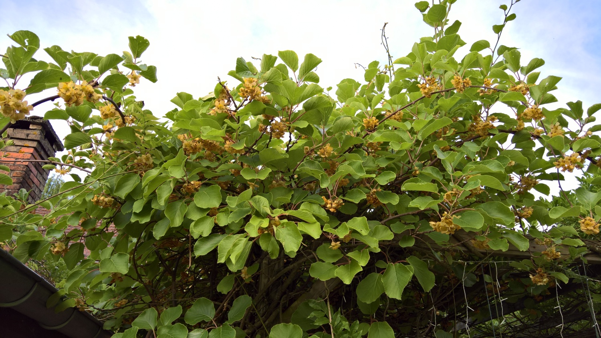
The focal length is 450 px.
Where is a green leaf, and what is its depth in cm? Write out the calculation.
Pixel: (47, 80)
Edge pixels: (27, 89), (66, 74)
Apparent size = sqrt((66 - 27)^2 + (89 - 74)^2) = 42 px
Physical size: about 11.8 cm
Depth = focal length * physical size / apparent size = 450 * 11.8 / 42 = 126.4 cm
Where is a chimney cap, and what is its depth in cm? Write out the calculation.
Pixel: (44, 125)
Edge pixels: (20, 119), (64, 148)
Apparent size = sqrt((64 - 20)^2 + (148 - 119)^2) = 53 px
Physical size: about 47.5 cm
Depth = focal length * physical size / apparent size = 450 * 47.5 / 53 = 403.3 cm
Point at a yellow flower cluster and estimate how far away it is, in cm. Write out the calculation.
Pixel: (200, 146)
Edge pixels: (178, 137), (224, 150)
Apparent size = sqrt((224 - 178)^2 + (150 - 137)^2) = 48 px
Physical size: about 15.6 cm
Depth = focal length * physical size / apparent size = 450 * 15.6 / 48 = 146.2 cm
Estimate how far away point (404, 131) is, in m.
1.517
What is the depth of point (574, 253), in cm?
170.8
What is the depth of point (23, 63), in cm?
122.8
